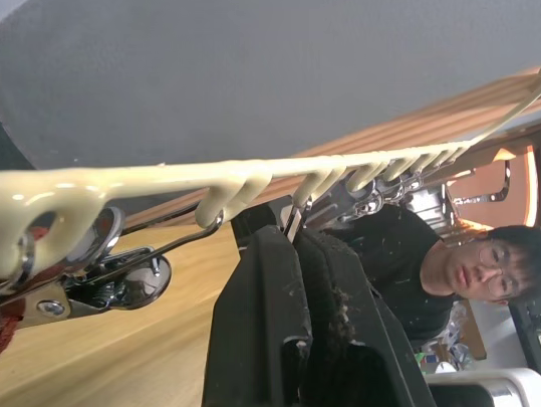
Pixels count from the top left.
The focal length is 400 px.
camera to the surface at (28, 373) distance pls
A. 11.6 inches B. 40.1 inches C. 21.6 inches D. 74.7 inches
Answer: A
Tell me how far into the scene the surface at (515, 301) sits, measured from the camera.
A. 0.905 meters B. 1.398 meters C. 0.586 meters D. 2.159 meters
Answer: A
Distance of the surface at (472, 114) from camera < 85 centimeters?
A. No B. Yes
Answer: B
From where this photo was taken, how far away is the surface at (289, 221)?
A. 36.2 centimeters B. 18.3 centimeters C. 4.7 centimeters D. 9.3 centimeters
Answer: D
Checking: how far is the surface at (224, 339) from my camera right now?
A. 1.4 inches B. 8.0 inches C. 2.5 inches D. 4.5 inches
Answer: C
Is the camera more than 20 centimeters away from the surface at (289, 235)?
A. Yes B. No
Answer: B
